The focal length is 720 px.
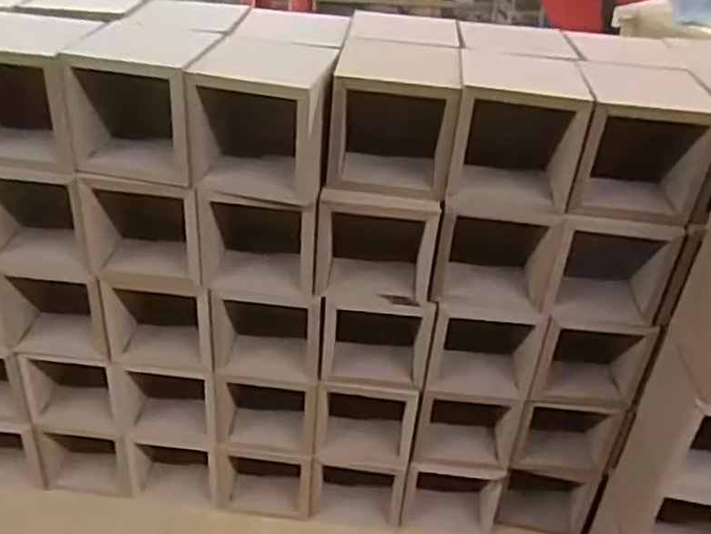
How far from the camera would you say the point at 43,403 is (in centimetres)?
46.8

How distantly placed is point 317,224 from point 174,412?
0.636 ft

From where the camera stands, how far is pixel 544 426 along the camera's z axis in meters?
0.490

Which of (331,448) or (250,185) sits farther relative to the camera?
(331,448)

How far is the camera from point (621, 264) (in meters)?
0.430

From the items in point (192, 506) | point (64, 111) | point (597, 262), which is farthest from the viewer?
point (192, 506)

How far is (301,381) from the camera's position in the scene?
42.9 cm

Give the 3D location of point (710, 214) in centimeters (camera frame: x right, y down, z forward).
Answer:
(17.6, -2.6, 35.9)

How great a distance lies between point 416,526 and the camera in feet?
1.590

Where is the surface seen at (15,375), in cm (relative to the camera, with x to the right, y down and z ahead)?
(-20.8, 6.7, 44.1)

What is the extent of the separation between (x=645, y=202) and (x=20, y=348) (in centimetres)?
36.8

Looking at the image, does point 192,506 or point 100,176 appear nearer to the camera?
point 100,176

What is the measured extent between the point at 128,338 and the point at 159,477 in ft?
0.418

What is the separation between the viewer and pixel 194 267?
389 mm

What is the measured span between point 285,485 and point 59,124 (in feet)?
0.925

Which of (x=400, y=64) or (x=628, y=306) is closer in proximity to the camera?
(x=400, y=64)

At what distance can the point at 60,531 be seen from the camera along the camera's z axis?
46.6 centimetres

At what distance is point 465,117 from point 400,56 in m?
0.053

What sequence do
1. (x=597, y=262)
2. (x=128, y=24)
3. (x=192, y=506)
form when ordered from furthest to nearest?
(x=192, y=506) > (x=597, y=262) > (x=128, y=24)

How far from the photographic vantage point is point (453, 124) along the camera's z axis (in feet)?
1.144

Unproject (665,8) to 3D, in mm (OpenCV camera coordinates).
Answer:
(412, -343, 963)

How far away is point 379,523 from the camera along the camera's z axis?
484mm
